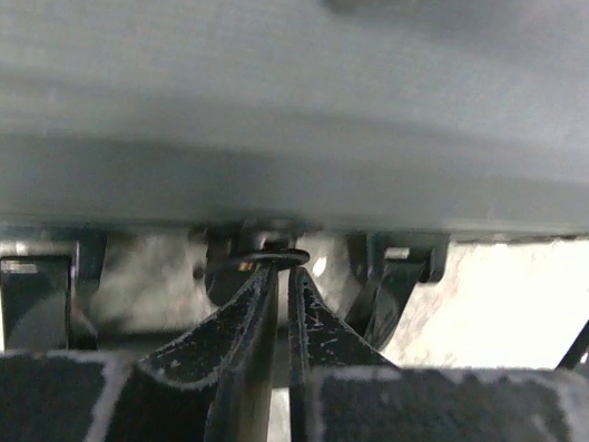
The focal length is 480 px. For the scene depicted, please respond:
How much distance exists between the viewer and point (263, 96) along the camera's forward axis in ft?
0.31

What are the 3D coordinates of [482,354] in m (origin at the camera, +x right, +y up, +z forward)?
(0.095, -0.068, 0.241)

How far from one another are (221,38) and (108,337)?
11.1 centimetres

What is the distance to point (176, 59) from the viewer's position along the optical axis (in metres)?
0.09

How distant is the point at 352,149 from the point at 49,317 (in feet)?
0.33

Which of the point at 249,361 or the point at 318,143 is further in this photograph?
the point at 318,143

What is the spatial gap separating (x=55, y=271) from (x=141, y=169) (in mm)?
60

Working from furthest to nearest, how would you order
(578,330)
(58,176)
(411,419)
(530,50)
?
(578,330) → (530,50) → (58,176) → (411,419)

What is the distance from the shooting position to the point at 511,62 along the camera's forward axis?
0.411 ft

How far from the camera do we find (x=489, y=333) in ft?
0.80

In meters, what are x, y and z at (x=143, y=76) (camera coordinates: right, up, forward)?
(-0.027, 0.026, 0.086)

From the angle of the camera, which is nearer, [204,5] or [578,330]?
[204,5]

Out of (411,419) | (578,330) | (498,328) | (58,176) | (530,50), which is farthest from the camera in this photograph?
(578,330)

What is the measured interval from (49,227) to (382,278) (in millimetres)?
110

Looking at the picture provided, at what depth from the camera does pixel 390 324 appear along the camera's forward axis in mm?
189

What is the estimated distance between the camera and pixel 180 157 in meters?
0.09

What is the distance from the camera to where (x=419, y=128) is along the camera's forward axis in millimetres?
111

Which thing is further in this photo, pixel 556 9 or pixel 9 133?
pixel 556 9

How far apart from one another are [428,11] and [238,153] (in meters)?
0.06

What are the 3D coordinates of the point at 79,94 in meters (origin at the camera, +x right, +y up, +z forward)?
(-0.037, 0.022, 0.083)

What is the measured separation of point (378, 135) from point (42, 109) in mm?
66

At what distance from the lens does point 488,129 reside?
0.395 ft

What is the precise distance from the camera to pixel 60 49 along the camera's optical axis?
81 mm
